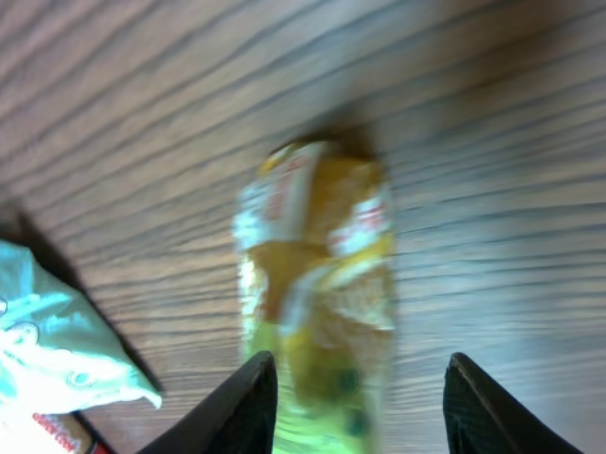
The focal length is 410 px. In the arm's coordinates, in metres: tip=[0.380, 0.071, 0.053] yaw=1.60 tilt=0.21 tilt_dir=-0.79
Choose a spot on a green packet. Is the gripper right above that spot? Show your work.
Green packet: at (41, 352)
Going straight down, the gripper lands at: (372, 301)
Offset right in the image ≈ -0.142 m
Offset up in the image ≈ -0.059 m
Image right, in the arm's axes = (cos(yaw), sin(yaw)) = (cos(1.60), sin(1.60)) = (-0.029, 1.000)
Image up, in the arm's axes = (-sin(yaw), cos(yaw)) = (-1.000, -0.029)
Move = offset right × image right + offset up × image up = -0.142 × (-0.029, 1.000) + (-0.059) × (-1.000, -0.029) = (0.063, -0.140) m
New position = tip + move = (0.380, 0.071) + (0.063, -0.140) = (0.443, -0.069) m
Distance to move = √(0.063² + (-0.140)²) = 0.154 m
Lined up (within 0.02 m)? 0.154 ≥ 0.02, so no
